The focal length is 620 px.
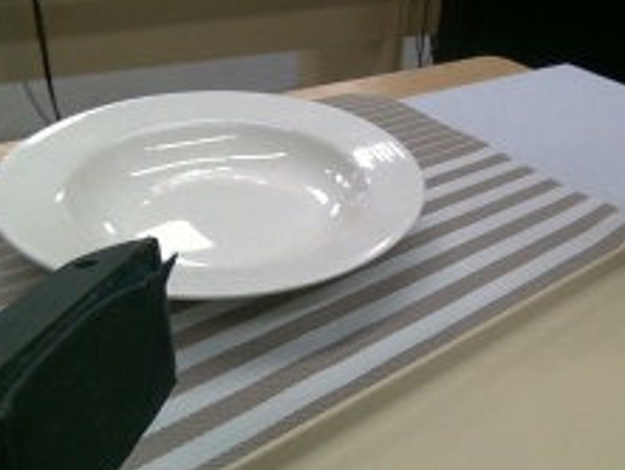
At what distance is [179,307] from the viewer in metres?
0.293

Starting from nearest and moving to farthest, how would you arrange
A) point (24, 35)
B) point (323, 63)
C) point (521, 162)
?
1. point (521, 162)
2. point (24, 35)
3. point (323, 63)

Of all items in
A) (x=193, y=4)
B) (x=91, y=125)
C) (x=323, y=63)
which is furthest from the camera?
(x=323, y=63)

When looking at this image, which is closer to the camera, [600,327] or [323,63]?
[600,327]

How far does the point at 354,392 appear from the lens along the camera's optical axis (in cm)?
25.0

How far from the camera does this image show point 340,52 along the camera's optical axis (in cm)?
211.6

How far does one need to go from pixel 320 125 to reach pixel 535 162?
0.540 ft

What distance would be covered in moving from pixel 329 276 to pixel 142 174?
16.0 cm

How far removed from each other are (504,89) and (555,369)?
1.235ft

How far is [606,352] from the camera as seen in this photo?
10.43 inches

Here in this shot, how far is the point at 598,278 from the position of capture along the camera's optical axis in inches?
12.10

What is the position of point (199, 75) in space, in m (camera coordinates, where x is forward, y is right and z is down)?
(2.430, -0.417, -0.604)

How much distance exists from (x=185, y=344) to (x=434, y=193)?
0.632 ft

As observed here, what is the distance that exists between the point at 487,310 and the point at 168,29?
1.415 meters

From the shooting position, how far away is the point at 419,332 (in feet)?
0.918

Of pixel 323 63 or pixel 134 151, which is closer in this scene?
pixel 134 151

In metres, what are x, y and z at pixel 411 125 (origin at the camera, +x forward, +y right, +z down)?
(0.483, 0.079, -0.086)

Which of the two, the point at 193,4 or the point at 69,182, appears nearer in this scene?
the point at 69,182

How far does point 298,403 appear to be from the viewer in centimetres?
24.4

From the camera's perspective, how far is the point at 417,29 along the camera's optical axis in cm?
195.7

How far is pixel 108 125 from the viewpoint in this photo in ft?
1.239

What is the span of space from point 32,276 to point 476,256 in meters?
0.223

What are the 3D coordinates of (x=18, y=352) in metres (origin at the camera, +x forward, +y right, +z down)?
(0.066, -0.029, 0.012)
